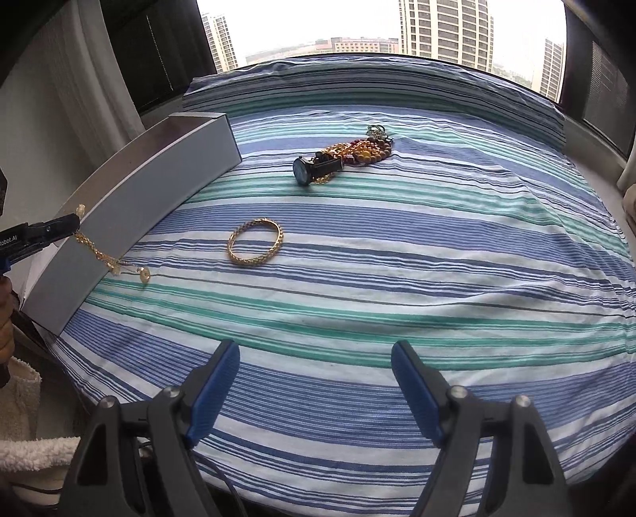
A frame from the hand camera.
Any idea how wide the jewelry at (261,259) is? Answer in a sentence.
The width of the jewelry at (261,259) is 69 millimeters.
Which is closer to the camera if you compare the striped bedspread at (473,246) and the box at (186,151)? Answer in a sentence.
Comparing the striped bedspread at (473,246) and the box at (186,151), the smaller distance from the camera belongs to the striped bedspread.
The jewelry at (261,259) — depth? Answer in a sentence.
The range from the camera to the jewelry at (261,259) is 260 millimeters.
